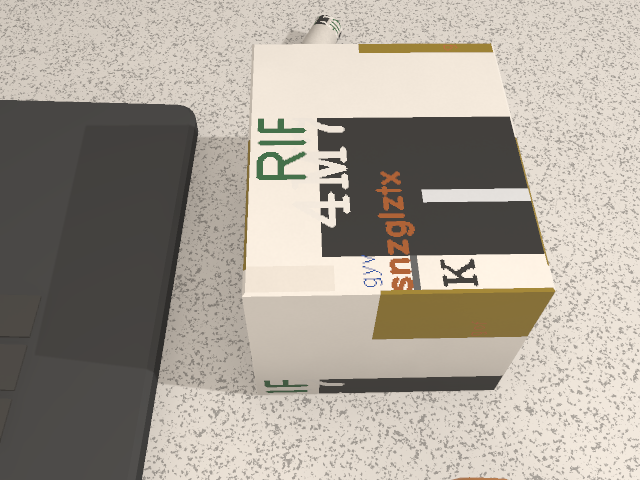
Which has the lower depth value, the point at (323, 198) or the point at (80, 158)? the point at (323, 198)
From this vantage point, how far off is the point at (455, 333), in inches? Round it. 8 inches
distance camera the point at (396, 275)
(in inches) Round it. 7 inches
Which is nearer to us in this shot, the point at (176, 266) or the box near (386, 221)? the box near (386, 221)
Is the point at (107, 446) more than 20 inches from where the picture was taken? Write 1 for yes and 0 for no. 0
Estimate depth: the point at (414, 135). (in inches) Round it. 8 inches
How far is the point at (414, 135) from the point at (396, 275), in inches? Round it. 2 inches
